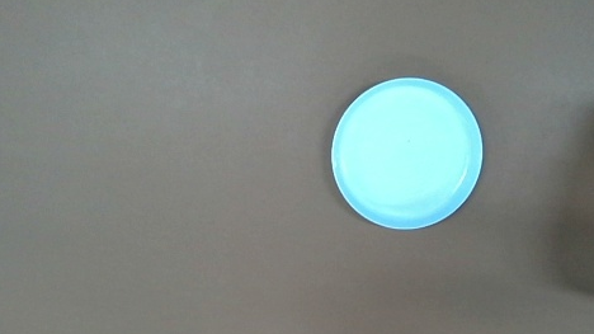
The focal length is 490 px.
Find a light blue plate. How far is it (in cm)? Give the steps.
Pixel: (406, 145)
Edges: (406, 78), (406, 229)
Span in the image = 229 - 78 = 151 px
Actual span ≈ 18.6 cm
Depth = focal length × actual span / span in the image = 490 × 18.6 / 151 = 60.4 cm
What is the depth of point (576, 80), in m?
0.60
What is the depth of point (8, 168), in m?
0.65
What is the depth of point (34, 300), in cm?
68.9
